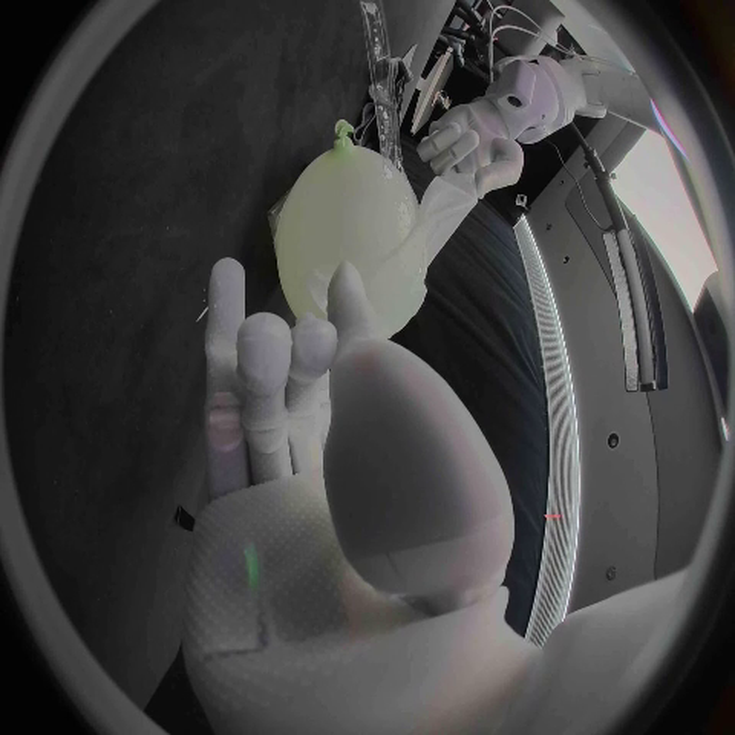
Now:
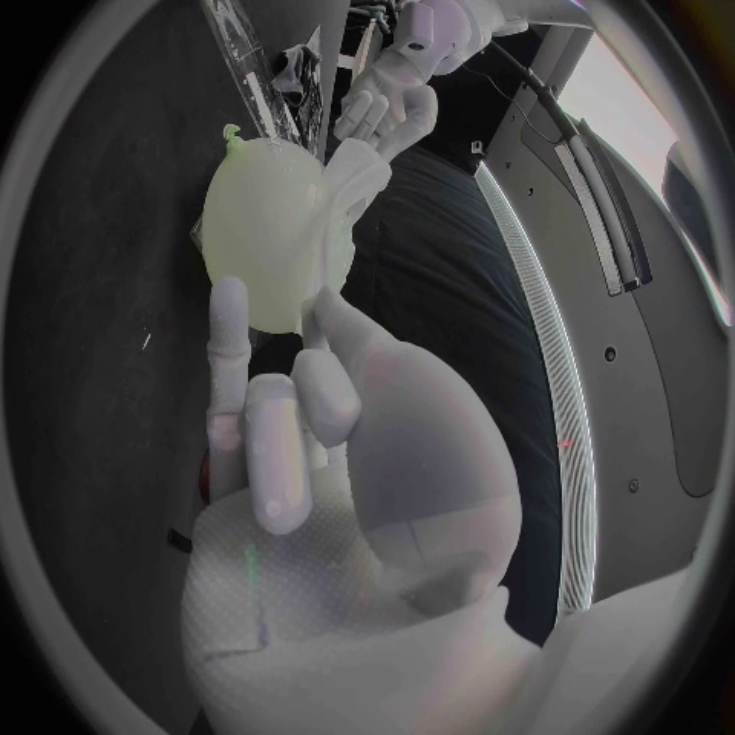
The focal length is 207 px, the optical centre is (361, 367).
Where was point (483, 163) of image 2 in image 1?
[524, 217]
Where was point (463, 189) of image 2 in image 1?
[501, 237]
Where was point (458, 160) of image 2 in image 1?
[501, 207]
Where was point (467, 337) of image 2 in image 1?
[482, 385]
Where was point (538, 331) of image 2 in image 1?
[548, 397]
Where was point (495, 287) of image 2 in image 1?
[515, 343]
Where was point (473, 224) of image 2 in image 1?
[506, 275]
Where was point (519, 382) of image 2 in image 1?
[522, 442]
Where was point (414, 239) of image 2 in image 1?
[448, 275]
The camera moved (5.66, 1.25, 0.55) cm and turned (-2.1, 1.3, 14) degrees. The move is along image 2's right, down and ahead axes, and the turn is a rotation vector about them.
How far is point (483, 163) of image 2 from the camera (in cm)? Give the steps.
In image 1: (524, 217)
Lens distortion: too large to triangulate
Depth by eye ≈ 179.3 cm
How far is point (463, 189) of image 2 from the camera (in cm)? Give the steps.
In image 1: (501, 237)
Lens distortion: too large to triangulate
Depth by eye ≈ 164.0 cm
